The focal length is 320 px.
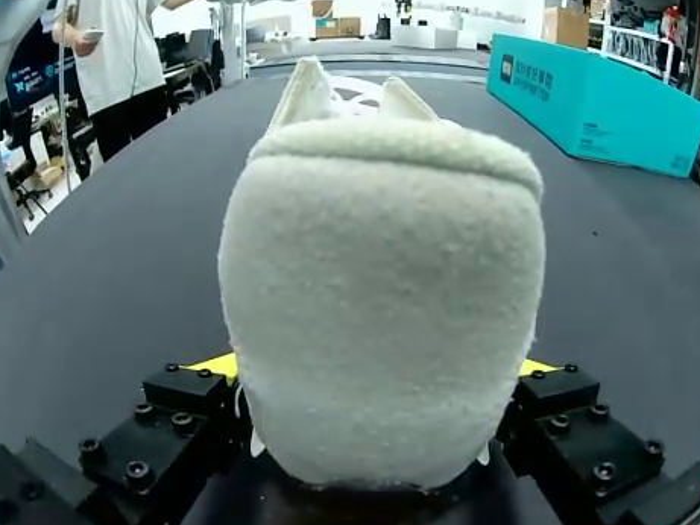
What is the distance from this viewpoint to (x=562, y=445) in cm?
5.0

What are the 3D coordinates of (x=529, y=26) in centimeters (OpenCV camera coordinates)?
(227.1, -300.5, 277.1)

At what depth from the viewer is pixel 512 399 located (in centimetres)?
7.5

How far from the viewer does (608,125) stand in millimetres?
275

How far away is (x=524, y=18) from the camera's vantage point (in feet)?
9.00

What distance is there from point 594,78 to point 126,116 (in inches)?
52.42

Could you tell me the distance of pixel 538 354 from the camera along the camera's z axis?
0.14 m

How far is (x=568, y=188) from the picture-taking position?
25.7cm

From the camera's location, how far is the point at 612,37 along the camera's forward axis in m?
1.93

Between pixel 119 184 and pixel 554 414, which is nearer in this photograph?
pixel 554 414

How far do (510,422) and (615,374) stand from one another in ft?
0.34

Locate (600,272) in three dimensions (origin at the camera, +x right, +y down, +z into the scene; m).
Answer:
(0.173, 0.011, 0.172)

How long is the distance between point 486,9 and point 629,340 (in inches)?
171.52

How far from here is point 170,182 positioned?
0.960ft

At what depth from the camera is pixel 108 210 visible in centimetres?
26.1

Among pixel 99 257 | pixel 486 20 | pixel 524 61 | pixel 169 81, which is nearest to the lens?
pixel 99 257

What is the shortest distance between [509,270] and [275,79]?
0.85 metres

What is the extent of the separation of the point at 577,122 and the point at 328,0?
416.6 cm

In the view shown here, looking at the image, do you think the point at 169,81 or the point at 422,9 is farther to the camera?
the point at 422,9

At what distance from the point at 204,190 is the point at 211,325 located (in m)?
0.17

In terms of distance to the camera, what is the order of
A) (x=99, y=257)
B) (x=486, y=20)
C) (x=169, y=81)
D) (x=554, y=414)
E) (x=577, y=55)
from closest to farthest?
(x=554, y=414) < (x=99, y=257) < (x=577, y=55) < (x=169, y=81) < (x=486, y=20)

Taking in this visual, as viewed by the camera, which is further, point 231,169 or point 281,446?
point 231,169

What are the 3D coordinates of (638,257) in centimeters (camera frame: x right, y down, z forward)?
(23.0, 0.2, 17.9)
